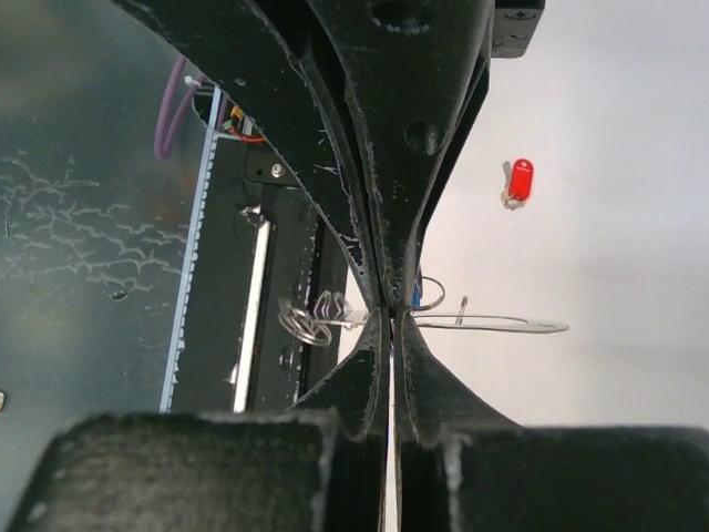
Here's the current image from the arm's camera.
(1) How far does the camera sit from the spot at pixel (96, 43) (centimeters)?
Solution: 54.7 cm
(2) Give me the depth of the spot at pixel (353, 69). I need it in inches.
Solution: 2.8 in
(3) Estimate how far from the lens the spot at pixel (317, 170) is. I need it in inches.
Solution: 4.1 in
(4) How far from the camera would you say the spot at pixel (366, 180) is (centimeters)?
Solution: 10.5 cm
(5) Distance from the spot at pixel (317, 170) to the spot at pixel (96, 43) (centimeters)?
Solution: 56.6 cm
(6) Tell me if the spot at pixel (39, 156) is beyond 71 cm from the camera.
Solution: no
